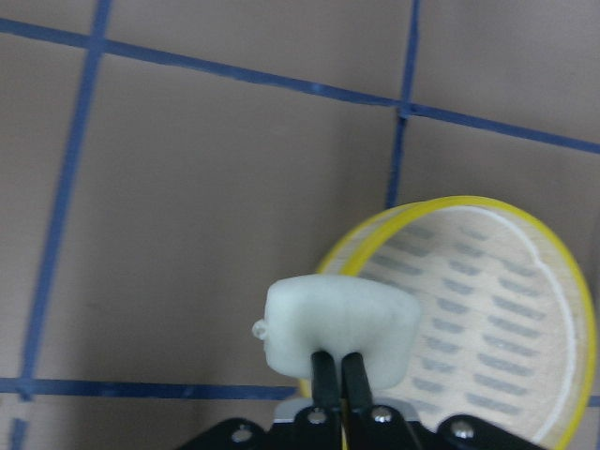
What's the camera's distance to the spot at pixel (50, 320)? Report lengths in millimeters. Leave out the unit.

261

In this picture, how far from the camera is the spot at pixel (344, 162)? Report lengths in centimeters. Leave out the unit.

30.7

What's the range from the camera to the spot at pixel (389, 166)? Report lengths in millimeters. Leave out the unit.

317

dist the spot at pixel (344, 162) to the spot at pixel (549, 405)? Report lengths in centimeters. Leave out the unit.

22.1

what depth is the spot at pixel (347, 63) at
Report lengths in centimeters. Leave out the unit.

30.6

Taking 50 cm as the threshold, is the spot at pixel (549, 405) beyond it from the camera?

no

